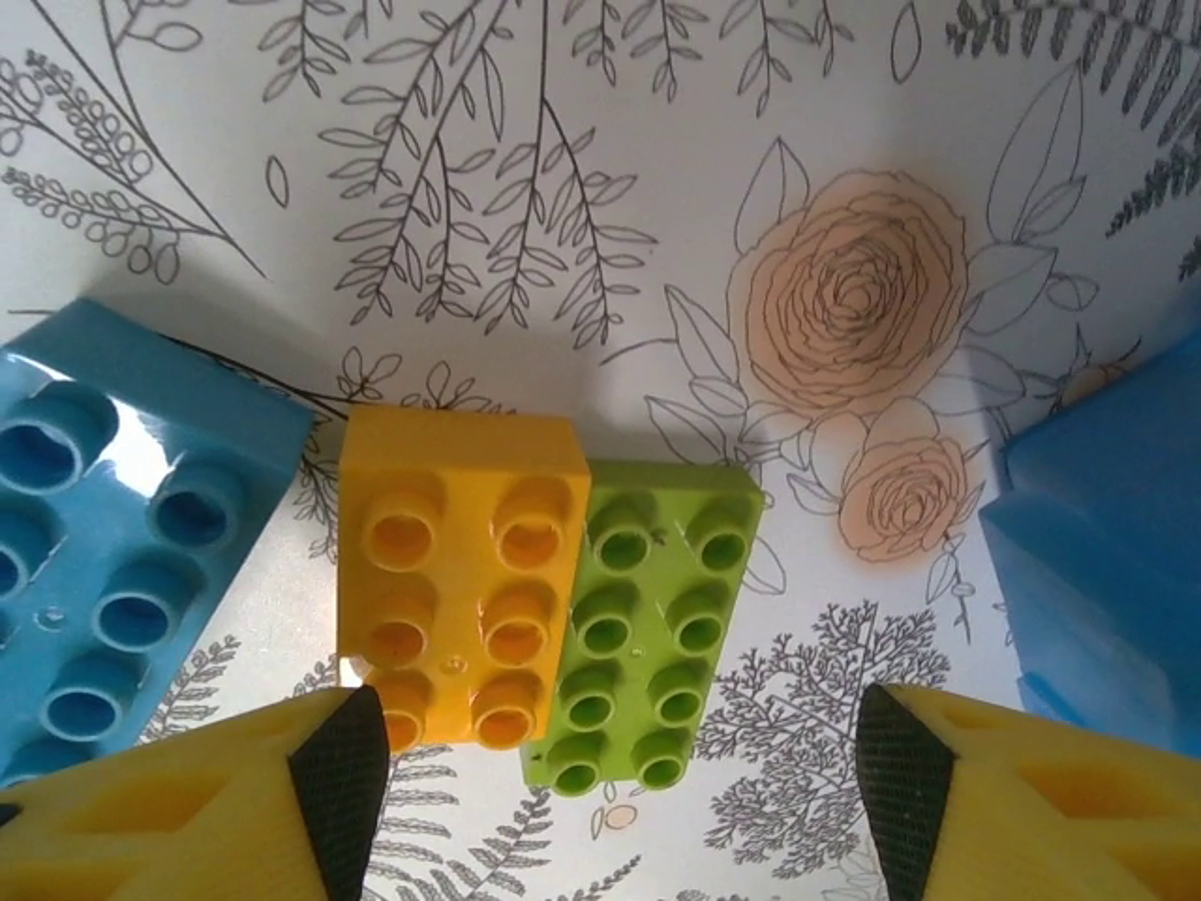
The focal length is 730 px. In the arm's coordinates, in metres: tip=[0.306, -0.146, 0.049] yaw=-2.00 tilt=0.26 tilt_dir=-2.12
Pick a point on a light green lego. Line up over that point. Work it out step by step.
Light green lego: pixel (668, 535)
Where the gripper would land: (583, 611)
Offset right in the image: about 0.015 m
Offset up in the image: about 0.009 m
Image right, in the arm's axes = (cos(yaw), sin(yaw)) = (cos(-2.00), sin(-2.00)) = (-0.416, -0.909)
Image up, in the arm's axes = (-sin(yaw), cos(yaw)) = (0.909, -0.416)
Move = offset right * image right + offset up * image up = 0.015 * (-0.416, -0.909) + 0.009 * (0.909, -0.416) = (0.002, -0.017) m
Target = tip + move = (0.306, -0.146) + (0.002, -0.017) = (0.308, -0.163) m
Length of the move = sqrt(0.002^2 + (-0.017)^2) = 0.017 m
Lined up to begin with (within 0.02 m)? 0.017 < 0.02, so yes
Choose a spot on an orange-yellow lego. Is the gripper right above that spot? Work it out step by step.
Orange-yellow lego: pixel (460, 526)
Where the gripper would land: (583, 611)
Offset right in the image: about -0.016 m
Offset up in the image: about 0.021 m
Image right, in the arm's axes = (cos(yaw), sin(yaw)) = (cos(-2.00), sin(-2.00)) = (-0.416, -0.909)
Image up, in the arm's axes = (-sin(yaw), cos(yaw)) = (0.909, -0.416)
Move = offset right * image right + offset up * image up = -0.016 * (-0.416, -0.909) + 0.021 * (0.909, -0.416) = (0.026, 0.006) m
Target = tip + move = (0.306, -0.146) + (0.026, 0.006) = (0.332, -0.140) m
Length of the move = sqrt(0.026^2 + 0.006^2) = 0.027 m
Lined up (within 0.02 m)? 0.027 >= 0.02, so no
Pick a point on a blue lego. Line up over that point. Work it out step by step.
Blue lego: pixel (147, 460)
Where the gripper would land: (583, 611)
Offset right in the image: about -0.050 m
Offset up in the image: about 0.035 m
Image right, in the arm's axes = (cos(yaw), sin(yaw)) = (cos(-2.00), sin(-2.00)) = (-0.416, -0.909)
Image up, in the arm's axes = (-sin(yaw), cos(yaw)) = (0.909, -0.416)
Move = offset right * image right + offset up * image up = -0.050 * (-0.416, -0.909) + 0.035 * (0.909, -0.416) = (0.053, 0.031) m
Target = tip + move = (0.306, -0.146) + (0.053, 0.031) = (0.359, -0.115) m
Length of the move = sqrt(0.053^2 + 0.031^2) = 0.061 m
Lined up to begin with (within 0.02 m)? 0.061 >= 0.02, so no
